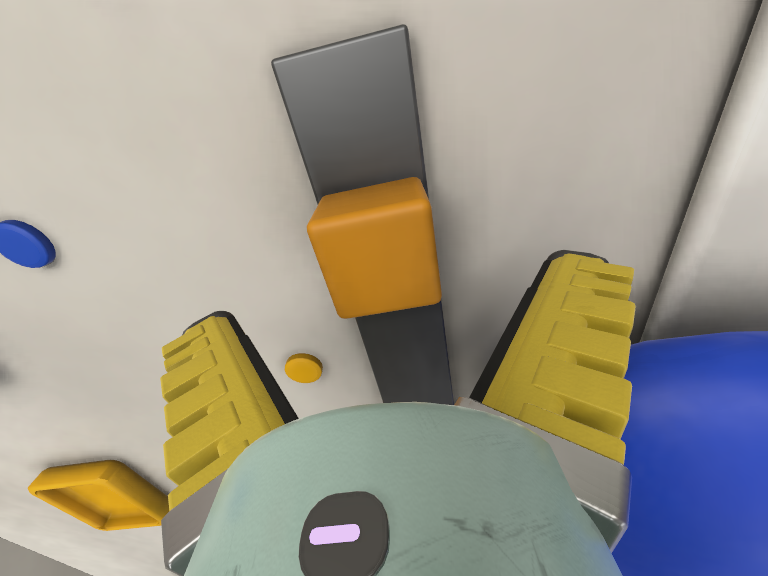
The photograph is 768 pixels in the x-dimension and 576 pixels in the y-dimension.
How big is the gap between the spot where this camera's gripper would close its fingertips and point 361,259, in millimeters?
25

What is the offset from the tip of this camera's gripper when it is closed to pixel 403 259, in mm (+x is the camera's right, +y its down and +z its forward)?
(6, -22, 6)

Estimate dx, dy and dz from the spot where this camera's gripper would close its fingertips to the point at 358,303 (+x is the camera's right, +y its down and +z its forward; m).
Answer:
(-0.013, -0.003, 0.018)

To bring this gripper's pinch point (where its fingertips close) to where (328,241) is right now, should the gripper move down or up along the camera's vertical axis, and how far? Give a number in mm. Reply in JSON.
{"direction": "up", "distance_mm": 29}

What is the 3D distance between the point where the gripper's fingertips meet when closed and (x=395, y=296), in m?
0.018

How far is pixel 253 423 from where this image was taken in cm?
6.8

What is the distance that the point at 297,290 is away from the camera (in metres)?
0.192

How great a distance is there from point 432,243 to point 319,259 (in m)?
0.047

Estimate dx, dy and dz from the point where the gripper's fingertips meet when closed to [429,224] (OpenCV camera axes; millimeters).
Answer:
(16, -35, -2)

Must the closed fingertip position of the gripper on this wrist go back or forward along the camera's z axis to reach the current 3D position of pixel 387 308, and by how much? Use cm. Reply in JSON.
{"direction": "forward", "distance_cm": 2.0}

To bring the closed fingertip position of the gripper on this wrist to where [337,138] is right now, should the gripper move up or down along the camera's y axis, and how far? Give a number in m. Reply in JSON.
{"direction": "up", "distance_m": 0.077}

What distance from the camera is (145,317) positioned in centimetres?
20.3

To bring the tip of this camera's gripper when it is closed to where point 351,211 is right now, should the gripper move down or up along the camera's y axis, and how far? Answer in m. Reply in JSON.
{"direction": "up", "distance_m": 0.040}

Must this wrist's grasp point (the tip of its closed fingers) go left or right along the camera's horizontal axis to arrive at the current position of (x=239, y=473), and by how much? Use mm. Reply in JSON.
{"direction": "left", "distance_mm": 24}

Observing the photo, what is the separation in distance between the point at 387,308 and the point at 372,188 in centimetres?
5.5

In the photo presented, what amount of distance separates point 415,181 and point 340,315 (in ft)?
0.228

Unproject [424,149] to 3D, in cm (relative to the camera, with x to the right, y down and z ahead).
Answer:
(2.0, -6.7, 14.7)

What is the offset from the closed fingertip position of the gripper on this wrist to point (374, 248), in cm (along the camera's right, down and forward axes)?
(-0.5, -2.6, 0.3)

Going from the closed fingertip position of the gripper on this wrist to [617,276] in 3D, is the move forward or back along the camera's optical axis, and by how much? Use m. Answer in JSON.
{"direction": "back", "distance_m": 0.033}

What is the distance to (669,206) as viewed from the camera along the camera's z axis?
0.536 ft
